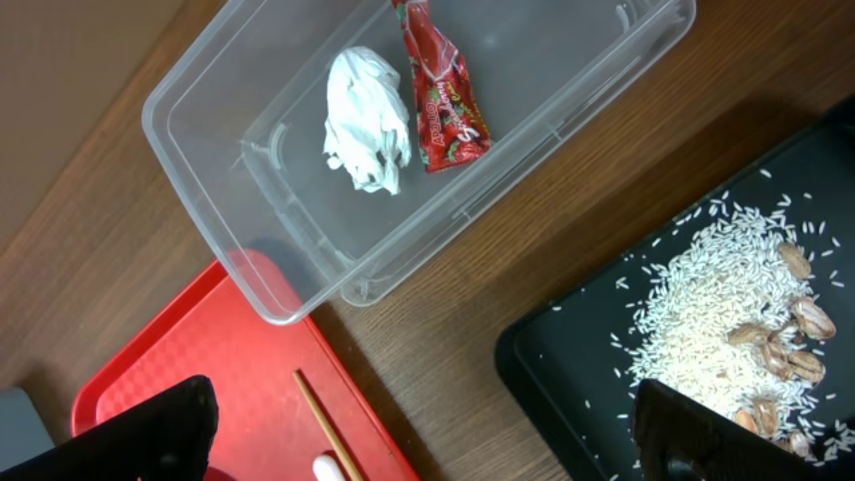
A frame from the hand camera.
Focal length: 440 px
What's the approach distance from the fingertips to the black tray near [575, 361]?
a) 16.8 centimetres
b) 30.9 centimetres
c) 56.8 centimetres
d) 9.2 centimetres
a) 16.8 centimetres
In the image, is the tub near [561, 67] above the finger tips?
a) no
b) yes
b) yes
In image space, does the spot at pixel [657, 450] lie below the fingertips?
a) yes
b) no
a) yes
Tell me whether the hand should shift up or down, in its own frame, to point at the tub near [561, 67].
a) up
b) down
a) up
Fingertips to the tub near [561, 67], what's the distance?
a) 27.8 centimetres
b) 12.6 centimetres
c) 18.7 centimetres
a) 27.8 centimetres
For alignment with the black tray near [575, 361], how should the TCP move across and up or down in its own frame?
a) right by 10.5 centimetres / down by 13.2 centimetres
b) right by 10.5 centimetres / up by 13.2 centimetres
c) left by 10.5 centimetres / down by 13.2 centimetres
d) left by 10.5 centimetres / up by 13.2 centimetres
a) right by 10.5 centimetres / down by 13.2 centimetres
